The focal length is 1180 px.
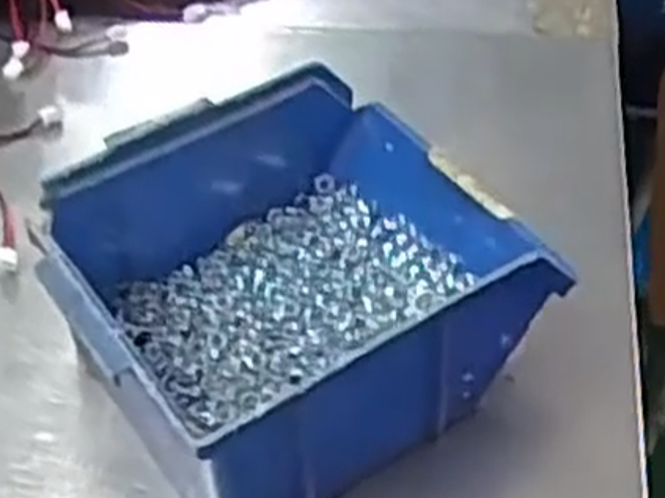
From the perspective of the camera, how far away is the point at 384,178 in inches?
16.93

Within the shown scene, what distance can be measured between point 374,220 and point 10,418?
143 mm

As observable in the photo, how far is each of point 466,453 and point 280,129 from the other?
0.434 feet

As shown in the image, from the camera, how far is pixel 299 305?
419mm

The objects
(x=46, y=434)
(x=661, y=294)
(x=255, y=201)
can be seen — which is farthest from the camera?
(x=661, y=294)

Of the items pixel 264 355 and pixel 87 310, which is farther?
pixel 264 355

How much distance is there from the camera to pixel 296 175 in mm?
442

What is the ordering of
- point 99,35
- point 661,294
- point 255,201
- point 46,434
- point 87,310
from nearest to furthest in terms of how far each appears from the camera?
point 87,310
point 46,434
point 255,201
point 99,35
point 661,294

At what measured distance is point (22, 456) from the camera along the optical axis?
38.9 centimetres

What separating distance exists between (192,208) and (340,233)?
0.055 metres

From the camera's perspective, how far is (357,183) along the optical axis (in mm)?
437

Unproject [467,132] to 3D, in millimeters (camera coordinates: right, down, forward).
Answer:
(57, -49, 495)

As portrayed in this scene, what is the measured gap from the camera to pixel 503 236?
1.280 ft

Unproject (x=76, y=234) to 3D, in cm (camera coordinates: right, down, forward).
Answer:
(-8.4, -0.5, 39.3)

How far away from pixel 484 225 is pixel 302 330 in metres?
0.073

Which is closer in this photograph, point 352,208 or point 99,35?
point 352,208

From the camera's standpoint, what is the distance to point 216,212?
0.428 metres

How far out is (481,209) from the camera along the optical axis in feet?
1.309

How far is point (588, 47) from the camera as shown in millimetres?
521

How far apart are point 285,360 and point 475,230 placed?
0.257 ft

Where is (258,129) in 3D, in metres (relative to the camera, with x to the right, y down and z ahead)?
(-0.026, -0.042, 0.419)

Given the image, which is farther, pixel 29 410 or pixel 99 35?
pixel 99 35

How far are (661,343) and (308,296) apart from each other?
1.830ft
